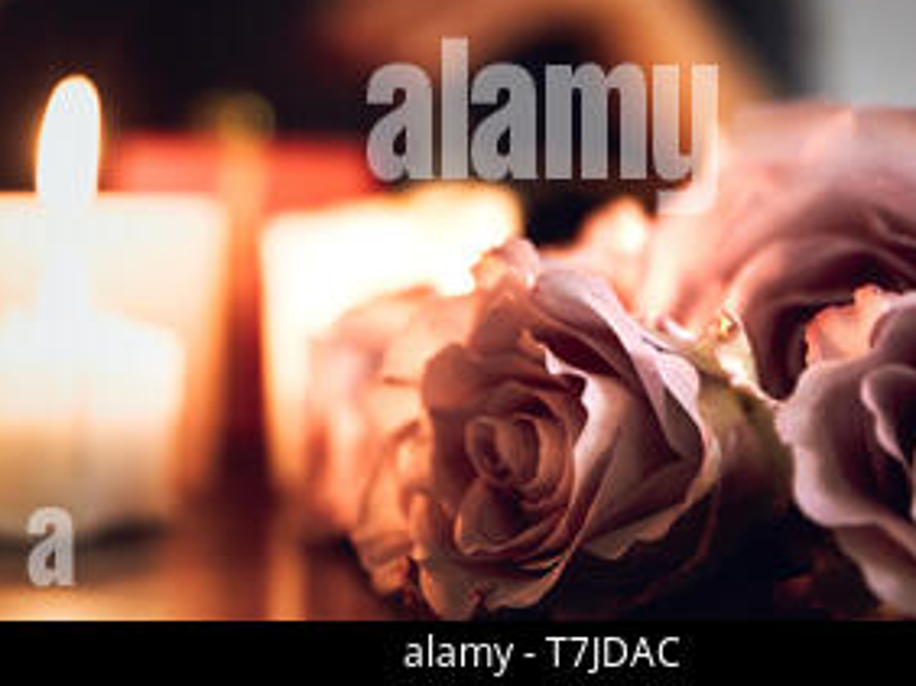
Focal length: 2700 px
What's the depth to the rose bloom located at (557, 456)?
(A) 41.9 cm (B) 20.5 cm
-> (A) 41.9 cm
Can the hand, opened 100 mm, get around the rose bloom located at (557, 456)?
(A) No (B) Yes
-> (B) Yes
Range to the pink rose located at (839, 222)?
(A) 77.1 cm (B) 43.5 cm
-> (B) 43.5 cm
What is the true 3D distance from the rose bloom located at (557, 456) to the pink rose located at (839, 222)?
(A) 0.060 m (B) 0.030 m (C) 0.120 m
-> (A) 0.060 m
